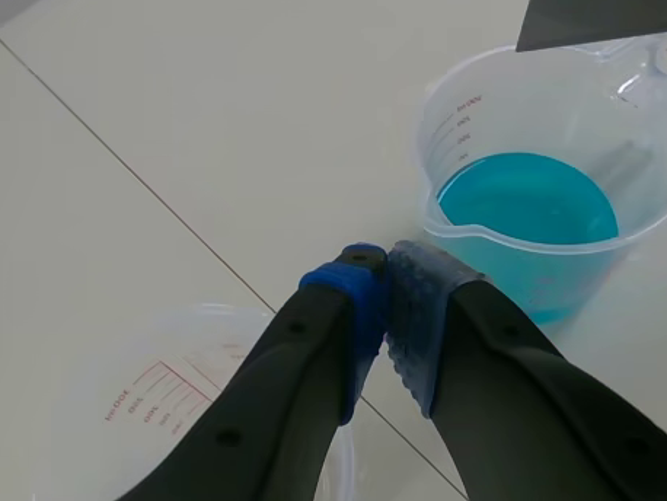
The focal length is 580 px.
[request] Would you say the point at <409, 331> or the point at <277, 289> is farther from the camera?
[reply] the point at <277, 289>
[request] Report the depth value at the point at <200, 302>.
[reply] about 28.9cm
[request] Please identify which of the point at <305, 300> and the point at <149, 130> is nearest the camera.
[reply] the point at <305, 300>
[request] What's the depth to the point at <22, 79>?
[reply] about 39.0cm
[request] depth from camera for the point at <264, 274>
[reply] about 29.1cm
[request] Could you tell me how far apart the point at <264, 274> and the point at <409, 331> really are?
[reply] about 17.9cm
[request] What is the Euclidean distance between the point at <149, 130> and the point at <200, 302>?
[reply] about 12.7cm
